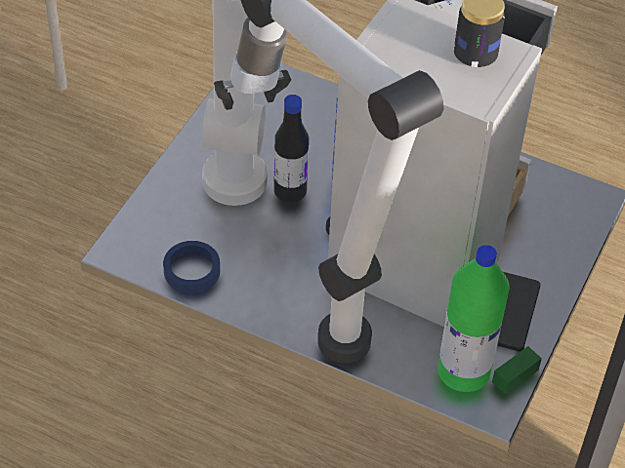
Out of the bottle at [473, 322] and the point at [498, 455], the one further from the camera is the point at [498, 455].
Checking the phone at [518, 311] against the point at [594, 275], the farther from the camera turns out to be the point at [594, 275].
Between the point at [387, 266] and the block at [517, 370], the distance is 0.3 m.
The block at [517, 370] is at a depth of 2.4 m.
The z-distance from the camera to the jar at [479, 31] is 2.2 m.
